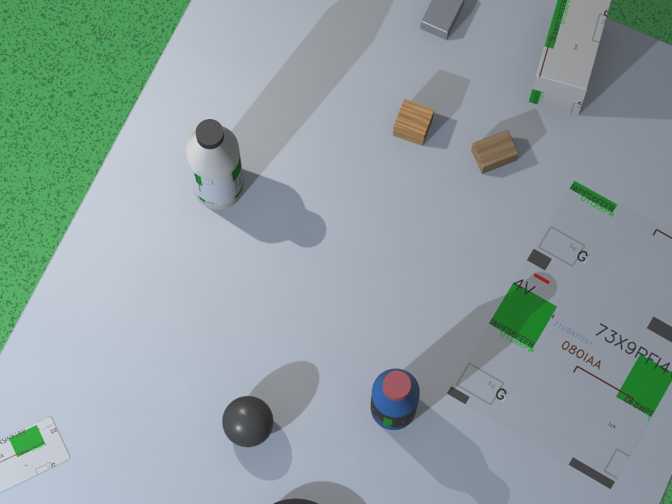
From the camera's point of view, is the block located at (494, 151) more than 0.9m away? Yes.
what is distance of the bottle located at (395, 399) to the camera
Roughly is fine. I'd say 2.0m.
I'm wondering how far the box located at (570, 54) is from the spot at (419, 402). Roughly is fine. I'd say 0.4m.
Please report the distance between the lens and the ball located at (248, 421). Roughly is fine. The depth is 2.0m.
